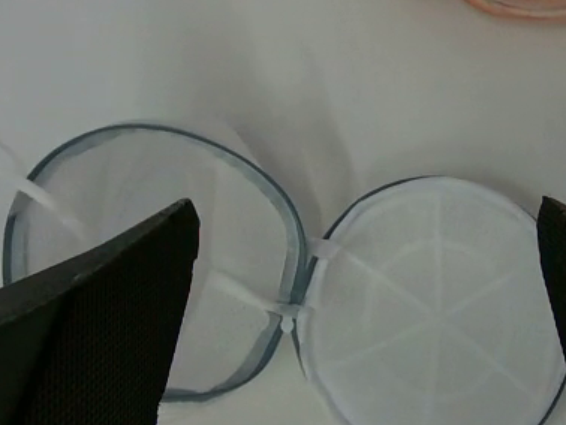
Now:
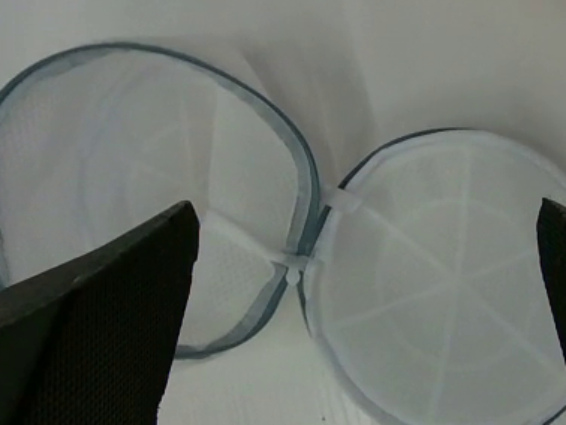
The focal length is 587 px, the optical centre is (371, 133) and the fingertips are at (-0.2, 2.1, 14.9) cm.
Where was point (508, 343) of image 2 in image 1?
[487, 371]
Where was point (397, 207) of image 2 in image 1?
[378, 253]
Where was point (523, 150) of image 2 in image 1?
[484, 191]
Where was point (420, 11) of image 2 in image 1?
[386, 78]
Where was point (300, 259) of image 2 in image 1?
[292, 308]
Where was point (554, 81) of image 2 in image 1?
[505, 126]
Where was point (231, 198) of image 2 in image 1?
[230, 256]
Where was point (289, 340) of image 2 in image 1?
[286, 384]
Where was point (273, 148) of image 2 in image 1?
[263, 209]
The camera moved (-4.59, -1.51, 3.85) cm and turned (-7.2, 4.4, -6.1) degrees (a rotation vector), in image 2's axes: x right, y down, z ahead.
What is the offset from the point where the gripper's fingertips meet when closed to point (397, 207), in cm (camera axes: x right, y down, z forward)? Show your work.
Match in image 1: (378, 253)
Lens distortion: small
Corrected for the turn = (378, 253) rotated by (7.2, -4.4, 6.1) degrees = (324, 176)
Shift in x = 324 - 397 = -73 px
Pixels from centre = 324 - 371 = -47 px
Depth = (focal length · move right - pixels from centre · move ahead) / shift = (587 · (-4.59) - (-47) · 3.85) / (-73) = (-2694.33 - (-180.95)) / (-73) = -2513.38 / (-73) = 34.4 cm
Right of the camera = (x - centre x) · depth / focal length = (397 - 371) · 34.4 / 587 = 1.5 cm
Down from the camera = (y - centre y) · depth / focal length = (207 - 133) · 34.4 / 587 = 4.3 cm
Offset = (right, down, depth) - fingertips = (1.5, 4.3, 34.4) - (-0.2, 2.1, 14.9) = (1.7, 2.2, 19.5) cm
Between the fingers? no
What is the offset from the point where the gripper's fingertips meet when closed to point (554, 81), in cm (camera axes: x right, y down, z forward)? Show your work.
Match in image 1: (505, 126)
Lens distortion: small
Corrected for the turn = (505, 126) rotated by (7.2, -4.4, 6.1) degrees = (463, 64)
Shift in x = 463 - 554 = -91 px
Pixels from centre = 463 - 371 = 92 px
Depth = (focal length · move right - pixels from centre · move ahead) / shift = (587 · (-4.59) - 92 · 3.85) / (-91) = (-2694.33 - 354.2) / (-91) = -3048.53 / (-91) = 33.5 cm
Right of the camera = (x - centre x) · depth / focal length = (554 - 371) · 33.5 / 587 = 10.4 cm
Down from the camera = (y - centre y) · depth / focal length = (81 - 133) · 33.5 / 587 = -3.0 cm
Offset = (right, down, depth) - fingertips = (10.4, -3.0, 33.5) - (-0.2, 2.1, 14.9) = (10.6, -5.1, 18.6) cm
Between the fingers? no
